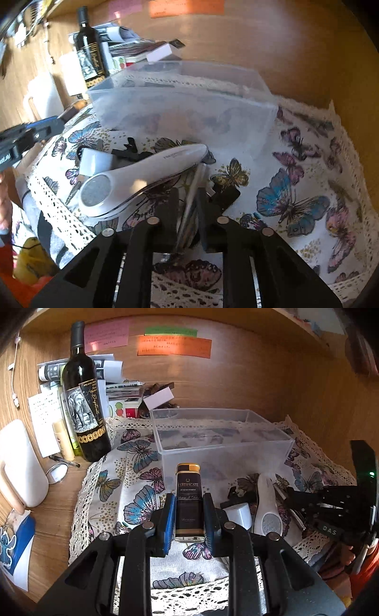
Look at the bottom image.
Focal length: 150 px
Query: Which lies at the greater depth: the point at x=221, y=428 or the wine bottle at x=83, y=402?
Options: the point at x=221, y=428 | the wine bottle at x=83, y=402
Result: the point at x=221, y=428
Query: The point at x=243, y=382 further away than the point at x=193, y=464?
Options: No | Yes
Result: Yes
Query: Does the point at x=115, y=419 lie beyond 600 mm of the camera?
Options: No | Yes
Result: No
Query: camera distance: the point at x=257, y=521 less than the point at x=208, y=536?
Options: Yes | No
Result: No
Query: Does the point at x=260, y=419 sit beyond the 170 mm mark from the camera?
Options: Yes | No
Result: Yes
Query: Give an estimate of the distance between the point at x=193, y=464 and the wine bottle at x=83, y=402.
Options: 218 mm | 42 mm | 73 mm | 126 mm
Result: 218 mm
